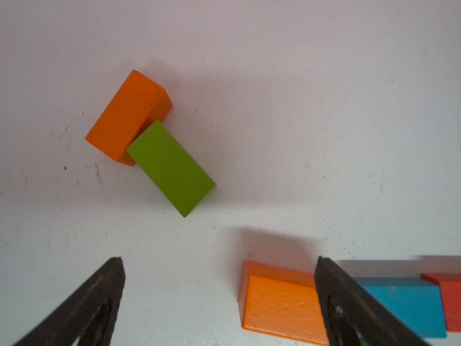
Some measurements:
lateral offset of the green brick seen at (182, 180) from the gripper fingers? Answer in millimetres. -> left by 23mm
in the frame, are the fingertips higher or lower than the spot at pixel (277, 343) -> higher
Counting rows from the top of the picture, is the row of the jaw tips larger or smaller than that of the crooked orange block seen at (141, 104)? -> larger
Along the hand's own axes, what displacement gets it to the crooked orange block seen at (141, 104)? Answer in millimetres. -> left by 55mm, then up by 42mm, then forward by 92mm
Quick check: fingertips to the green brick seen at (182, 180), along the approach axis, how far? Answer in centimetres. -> about 6.0cm
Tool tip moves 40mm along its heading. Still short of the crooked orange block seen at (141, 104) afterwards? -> yes
